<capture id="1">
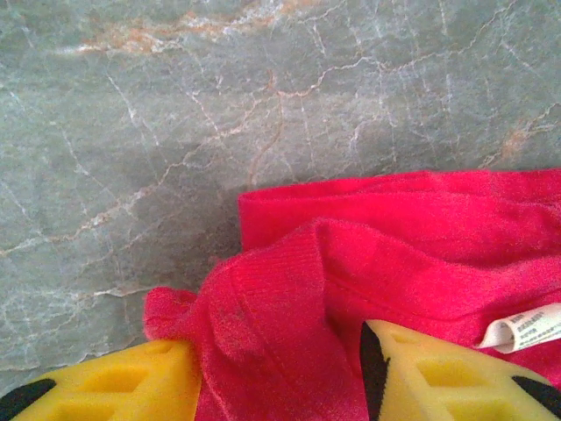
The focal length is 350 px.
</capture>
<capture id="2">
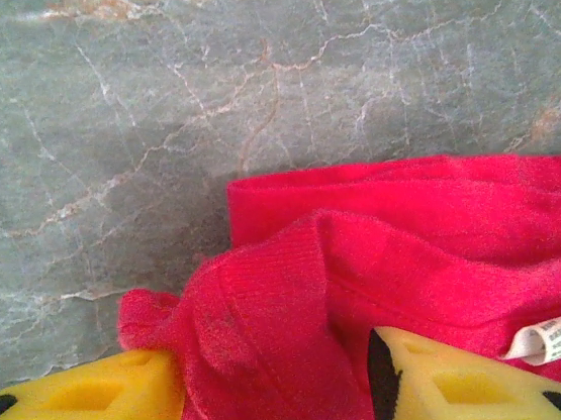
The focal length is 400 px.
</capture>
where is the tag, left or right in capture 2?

right

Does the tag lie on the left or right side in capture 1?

right

